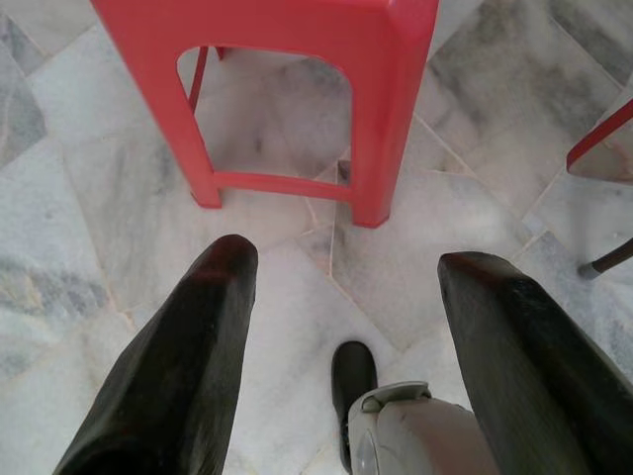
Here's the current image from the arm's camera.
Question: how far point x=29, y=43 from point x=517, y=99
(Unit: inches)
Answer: roughly 37.1 in

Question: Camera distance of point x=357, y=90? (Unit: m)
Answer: roughly 0.341 m

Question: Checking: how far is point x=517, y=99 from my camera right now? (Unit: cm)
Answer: roughly 73.8 cm

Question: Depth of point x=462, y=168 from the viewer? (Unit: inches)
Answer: roughly 27.9 in

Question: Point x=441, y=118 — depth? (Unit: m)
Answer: roughly 0.730 m

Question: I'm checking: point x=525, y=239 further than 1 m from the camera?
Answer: no

